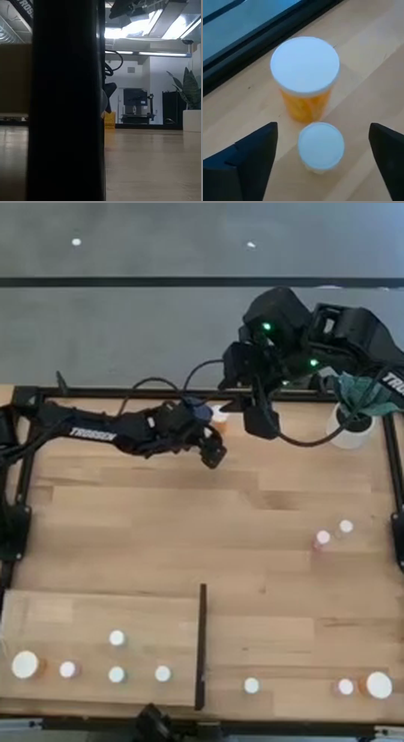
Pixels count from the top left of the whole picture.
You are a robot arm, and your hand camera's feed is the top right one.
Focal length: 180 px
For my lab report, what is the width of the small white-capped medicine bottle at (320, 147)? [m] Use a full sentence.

The span of the small white-capped medicine bottle at (320, 147) from edge to edge is 0.027 m.

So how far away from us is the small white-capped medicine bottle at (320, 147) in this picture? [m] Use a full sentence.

The small white-capped medicine bottle at (320, 147) is at a depth of 0.100 m.

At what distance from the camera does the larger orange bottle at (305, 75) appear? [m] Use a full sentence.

The camera sees the larger orange bottle at (305, 75) at a depth of 0.115 m.

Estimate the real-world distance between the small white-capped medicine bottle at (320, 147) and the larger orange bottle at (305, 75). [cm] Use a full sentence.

The segment joining the small white-capped medicine bottle at (320, 147) and the larger orange bottle at (305, 75) has a length of 4.6 cm.

